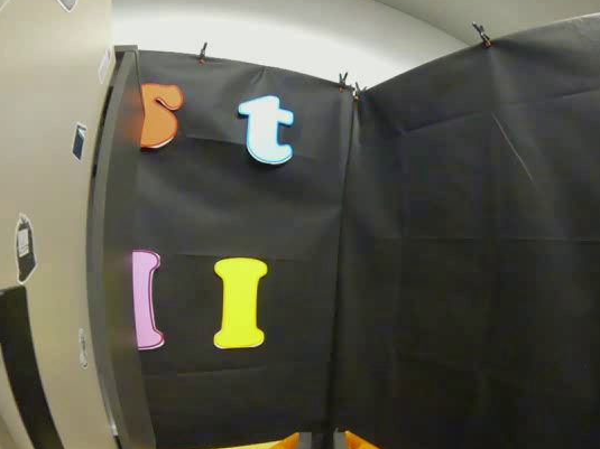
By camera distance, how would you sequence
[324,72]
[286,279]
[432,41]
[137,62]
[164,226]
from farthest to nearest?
1. [432,41]
2. [324,72]
3. [286,279]
4. [164,226]
5. [137,62]

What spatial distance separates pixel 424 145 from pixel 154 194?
2.429 ft

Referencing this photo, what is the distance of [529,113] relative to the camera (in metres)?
0.629

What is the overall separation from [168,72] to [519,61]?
948 mm

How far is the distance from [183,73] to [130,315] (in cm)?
82.0

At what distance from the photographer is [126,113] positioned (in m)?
0.454

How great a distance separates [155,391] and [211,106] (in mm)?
944

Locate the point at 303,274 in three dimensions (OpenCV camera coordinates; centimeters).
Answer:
(1.0, 17.3, 107.4)

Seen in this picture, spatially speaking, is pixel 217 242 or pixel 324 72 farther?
pixel 324 72

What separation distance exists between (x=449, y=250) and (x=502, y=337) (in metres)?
0.270

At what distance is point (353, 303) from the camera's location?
108.0cm

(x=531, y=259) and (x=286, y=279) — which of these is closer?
(x=531, y=259)

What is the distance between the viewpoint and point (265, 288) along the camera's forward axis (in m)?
1.023

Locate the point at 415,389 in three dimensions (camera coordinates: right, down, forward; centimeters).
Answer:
(29.9, 48.0, 80.4)

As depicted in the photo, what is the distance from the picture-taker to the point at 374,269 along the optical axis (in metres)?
1.021

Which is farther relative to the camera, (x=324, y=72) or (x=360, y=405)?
(x=324, y=72)

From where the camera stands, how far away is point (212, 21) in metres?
1.077

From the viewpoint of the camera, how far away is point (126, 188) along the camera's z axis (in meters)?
0.522

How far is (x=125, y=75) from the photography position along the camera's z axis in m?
0.405

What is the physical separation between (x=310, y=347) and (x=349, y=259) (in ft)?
1.127

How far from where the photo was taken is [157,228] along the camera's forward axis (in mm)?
911

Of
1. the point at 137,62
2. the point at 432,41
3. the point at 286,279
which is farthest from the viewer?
the point at 432,41

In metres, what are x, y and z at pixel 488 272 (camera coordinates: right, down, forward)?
(0.404, 0.108, 0.689)
